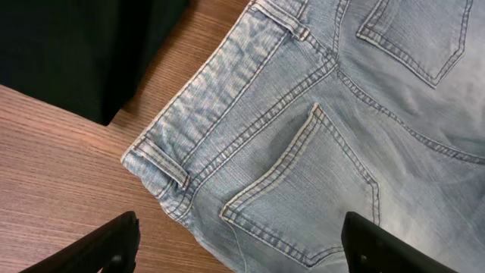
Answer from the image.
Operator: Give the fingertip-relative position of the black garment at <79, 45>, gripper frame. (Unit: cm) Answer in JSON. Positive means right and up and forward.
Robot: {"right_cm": -10.0, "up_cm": 5.7, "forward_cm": 8.9}
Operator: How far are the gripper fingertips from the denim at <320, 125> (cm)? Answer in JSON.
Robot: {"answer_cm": 16.1}
